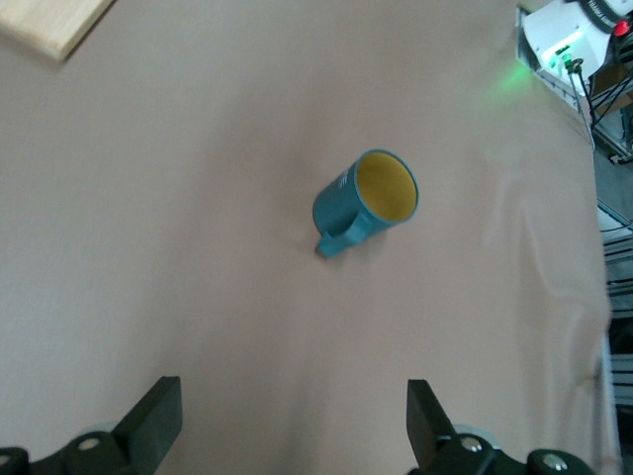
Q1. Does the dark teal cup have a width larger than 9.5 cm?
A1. No

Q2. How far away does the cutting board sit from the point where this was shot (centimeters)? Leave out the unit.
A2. 35.0

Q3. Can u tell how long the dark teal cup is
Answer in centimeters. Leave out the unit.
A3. 11.7

